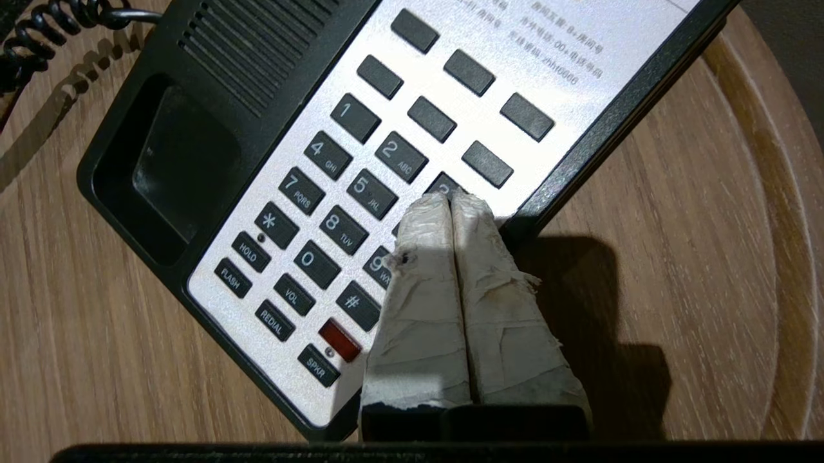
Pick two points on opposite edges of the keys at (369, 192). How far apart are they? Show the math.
Actual size: about 1.5 cm
Edge pixels: (355, 180), (389, 209)
Size in pixels = sqrt((389 - 355)^2 + (209 - 180)^2) = 45 px
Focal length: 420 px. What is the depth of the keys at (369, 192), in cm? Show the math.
Distance from the camera = focal length * actual size / size in pixels = 420 * 1.5 / 45 = 14.0 cm
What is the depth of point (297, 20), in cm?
13.9
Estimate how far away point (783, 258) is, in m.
0.139
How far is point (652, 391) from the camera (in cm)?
14.8
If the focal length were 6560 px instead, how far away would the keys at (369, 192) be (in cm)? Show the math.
Distance from the camera = focal length * actual size / size in pixels = 6560 * 1.5 / 45 = 218.7 cm
